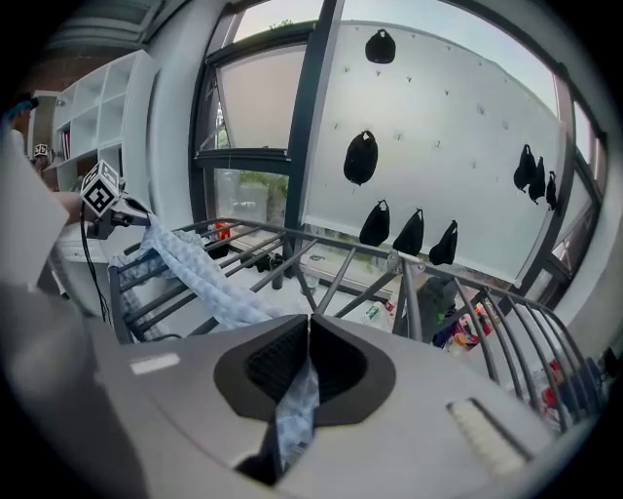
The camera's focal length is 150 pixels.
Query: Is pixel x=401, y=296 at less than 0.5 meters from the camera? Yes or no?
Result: Yes
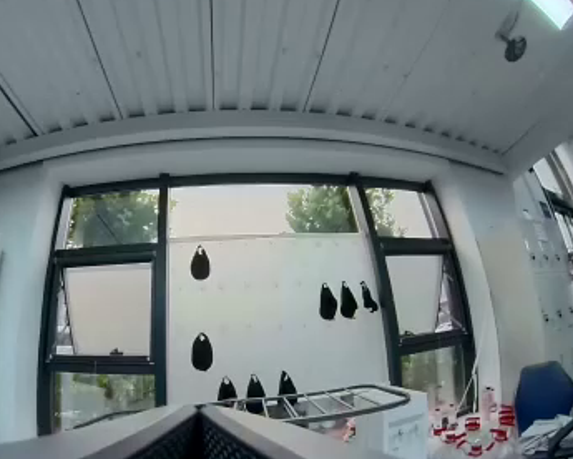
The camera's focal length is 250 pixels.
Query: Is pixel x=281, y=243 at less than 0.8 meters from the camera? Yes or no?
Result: No
